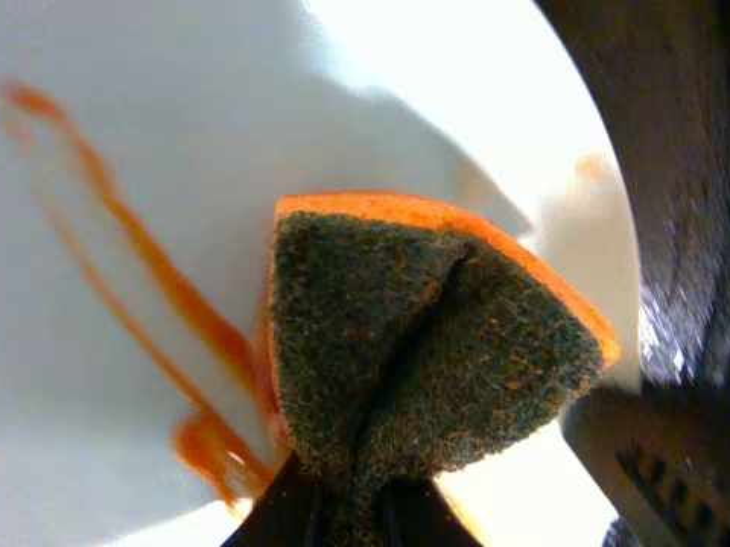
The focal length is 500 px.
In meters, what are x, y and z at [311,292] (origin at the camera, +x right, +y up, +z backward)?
(-0.008, -0.003, -0.077)

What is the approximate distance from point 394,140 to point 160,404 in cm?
6.0

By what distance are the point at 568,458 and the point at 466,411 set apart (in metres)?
0.053

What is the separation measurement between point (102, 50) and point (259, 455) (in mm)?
70

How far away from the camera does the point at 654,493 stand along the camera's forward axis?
0.307 ft

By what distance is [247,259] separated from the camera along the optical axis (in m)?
0.081

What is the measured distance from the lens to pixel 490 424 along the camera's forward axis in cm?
7.7

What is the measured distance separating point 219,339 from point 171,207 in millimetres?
23

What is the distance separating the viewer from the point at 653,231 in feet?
0.436

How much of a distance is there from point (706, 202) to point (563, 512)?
94mm

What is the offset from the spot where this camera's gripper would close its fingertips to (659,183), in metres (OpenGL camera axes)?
(0.080, 0.057, -0.035)

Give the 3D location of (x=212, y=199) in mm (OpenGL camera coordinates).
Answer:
(-24, 12, -77)

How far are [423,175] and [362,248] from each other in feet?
0.072

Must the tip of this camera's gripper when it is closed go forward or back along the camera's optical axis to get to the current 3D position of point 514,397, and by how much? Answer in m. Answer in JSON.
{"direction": "back", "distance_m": 0.018}

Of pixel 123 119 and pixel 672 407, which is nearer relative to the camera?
pixel 123 119

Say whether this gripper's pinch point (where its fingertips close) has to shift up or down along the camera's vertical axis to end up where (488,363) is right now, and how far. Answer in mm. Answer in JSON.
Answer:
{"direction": "up", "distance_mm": 20}

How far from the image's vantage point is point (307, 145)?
0.265ft

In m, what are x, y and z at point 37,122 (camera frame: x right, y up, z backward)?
(-0.045, 0.021, -0.065)

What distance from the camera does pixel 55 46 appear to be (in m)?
0.064

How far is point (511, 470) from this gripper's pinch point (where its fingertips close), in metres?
0.040

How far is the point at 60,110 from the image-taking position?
0.066m

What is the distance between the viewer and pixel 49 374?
0.241 feet

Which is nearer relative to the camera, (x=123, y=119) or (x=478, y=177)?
(x=123, y=119)

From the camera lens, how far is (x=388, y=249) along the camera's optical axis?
7.6cm
